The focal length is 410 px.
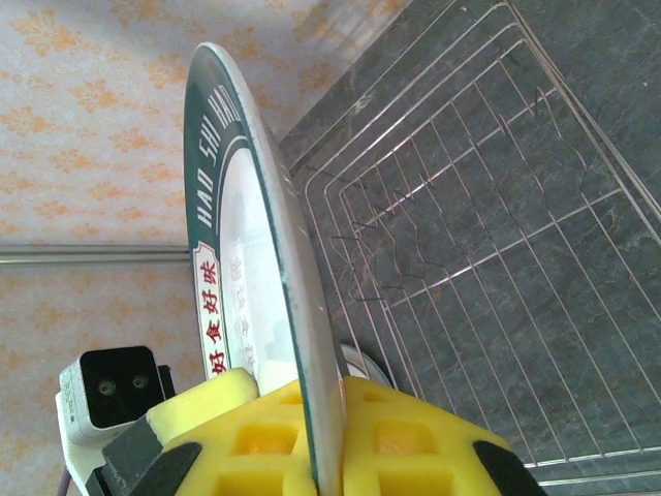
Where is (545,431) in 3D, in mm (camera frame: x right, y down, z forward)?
(207, 183, 391)

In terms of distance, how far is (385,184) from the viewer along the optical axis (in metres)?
0.53

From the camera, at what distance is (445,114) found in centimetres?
46.8

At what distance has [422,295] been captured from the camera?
19.27 inches

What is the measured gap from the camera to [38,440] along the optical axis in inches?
26.10

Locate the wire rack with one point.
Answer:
(496, 238)

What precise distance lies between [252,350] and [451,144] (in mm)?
369

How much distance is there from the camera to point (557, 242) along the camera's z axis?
384 millimetres

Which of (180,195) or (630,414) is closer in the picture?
(630,414)

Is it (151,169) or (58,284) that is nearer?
(151,169)

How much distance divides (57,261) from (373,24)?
71.6 cm

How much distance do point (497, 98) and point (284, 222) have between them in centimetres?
43.4

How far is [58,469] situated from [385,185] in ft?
2.31

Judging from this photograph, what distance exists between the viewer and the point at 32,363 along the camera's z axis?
69.9 cm

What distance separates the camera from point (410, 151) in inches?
19.82

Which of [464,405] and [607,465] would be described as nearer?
[607,465]

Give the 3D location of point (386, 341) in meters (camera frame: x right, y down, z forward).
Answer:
(0.068, 0.127, 0.529)

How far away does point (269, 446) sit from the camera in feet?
0.23
